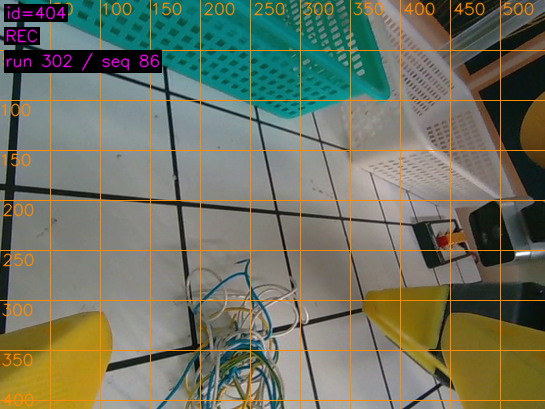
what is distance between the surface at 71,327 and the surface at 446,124 0.730 m
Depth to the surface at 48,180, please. 0.194 m
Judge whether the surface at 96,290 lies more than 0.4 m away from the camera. No
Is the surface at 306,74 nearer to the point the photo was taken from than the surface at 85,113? No
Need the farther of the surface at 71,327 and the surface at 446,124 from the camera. The surface at 446,124
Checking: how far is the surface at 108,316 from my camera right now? 0.189 m
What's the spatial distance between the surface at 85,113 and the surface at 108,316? 0.133 m
